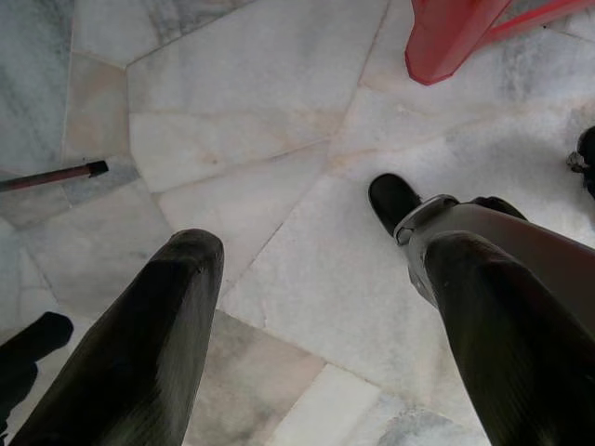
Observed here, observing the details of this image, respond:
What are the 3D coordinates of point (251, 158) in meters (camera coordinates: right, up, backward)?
(-0.091, 0.112, -0.660)

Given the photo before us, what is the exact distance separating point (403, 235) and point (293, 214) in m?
0.231

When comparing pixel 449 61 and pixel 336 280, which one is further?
pixel 336 280

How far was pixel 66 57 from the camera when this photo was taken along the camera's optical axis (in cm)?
68.6

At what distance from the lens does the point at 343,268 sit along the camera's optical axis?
25.98 inches

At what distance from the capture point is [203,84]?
0.653 meters

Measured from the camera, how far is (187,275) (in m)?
0.074

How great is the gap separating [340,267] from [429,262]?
1.842 ft

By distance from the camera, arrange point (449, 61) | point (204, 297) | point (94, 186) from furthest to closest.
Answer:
1. point (94, 186)
2. point (449, 61)
3. point (204, 297)

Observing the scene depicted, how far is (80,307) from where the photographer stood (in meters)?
0.761

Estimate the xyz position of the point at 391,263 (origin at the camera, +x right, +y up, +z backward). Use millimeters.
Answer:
(153, -72, -645)

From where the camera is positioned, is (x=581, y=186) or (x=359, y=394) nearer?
(x=581, y=186)

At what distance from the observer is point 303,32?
61.7cm

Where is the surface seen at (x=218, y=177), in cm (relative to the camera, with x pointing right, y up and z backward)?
(-15.3, 7.9, -67.3)

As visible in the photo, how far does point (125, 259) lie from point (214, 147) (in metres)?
0.286

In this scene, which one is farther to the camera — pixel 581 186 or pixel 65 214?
pixel 65 214

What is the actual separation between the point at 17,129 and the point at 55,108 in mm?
98

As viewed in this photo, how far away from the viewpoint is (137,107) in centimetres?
67.7

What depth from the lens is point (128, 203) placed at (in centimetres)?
70.8

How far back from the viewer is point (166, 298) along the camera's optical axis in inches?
2.61

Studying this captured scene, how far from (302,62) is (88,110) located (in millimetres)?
410

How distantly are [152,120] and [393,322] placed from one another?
0.565 meters

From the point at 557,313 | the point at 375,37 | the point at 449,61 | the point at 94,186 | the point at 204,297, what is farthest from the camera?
the point at 94,186
